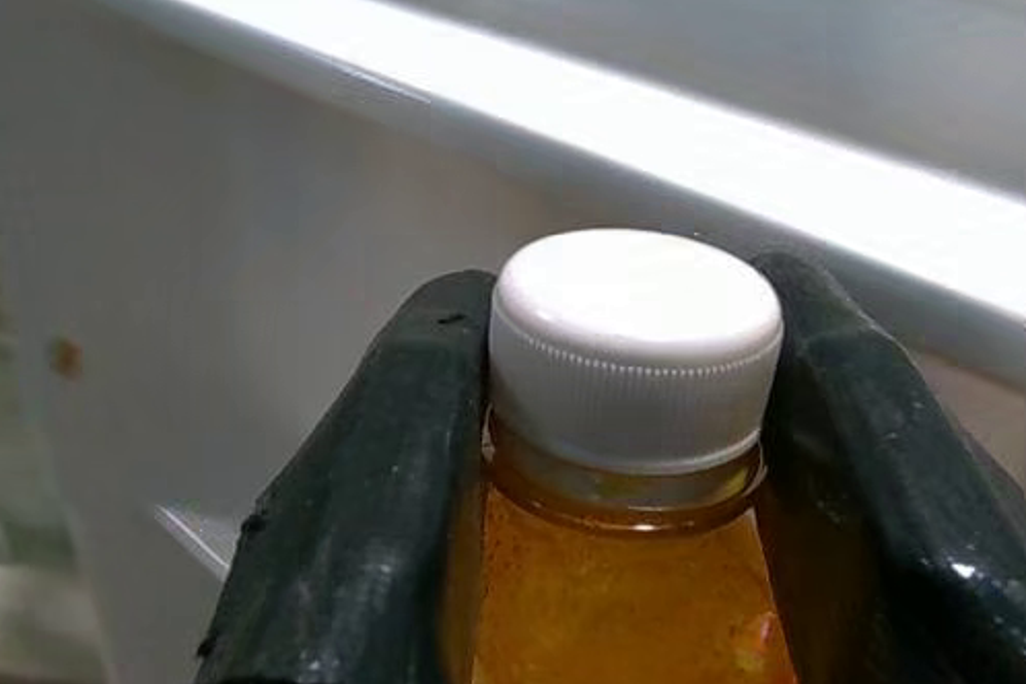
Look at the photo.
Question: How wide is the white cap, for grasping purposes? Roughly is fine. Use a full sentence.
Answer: The width of the white cap is 26 millimetres.

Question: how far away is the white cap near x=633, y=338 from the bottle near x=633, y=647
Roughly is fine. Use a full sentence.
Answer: The segment joining the bottle near x=633, y=647 and the white cap near x=633, y=338 has a length of 36 millimetres.

